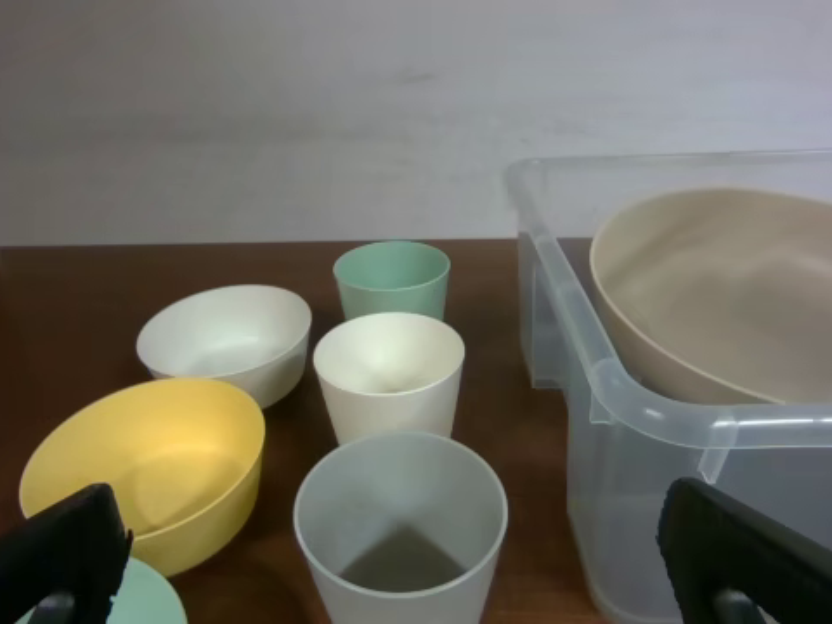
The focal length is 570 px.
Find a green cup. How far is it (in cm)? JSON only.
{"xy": [390, 274], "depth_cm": 41.0}
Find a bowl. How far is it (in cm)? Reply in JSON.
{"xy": [163, 441], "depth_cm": 34.2}
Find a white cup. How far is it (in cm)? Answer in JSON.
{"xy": [387, 357], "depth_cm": 33.1}
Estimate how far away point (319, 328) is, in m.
0.478
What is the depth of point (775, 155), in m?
0.373
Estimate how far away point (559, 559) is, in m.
0.279
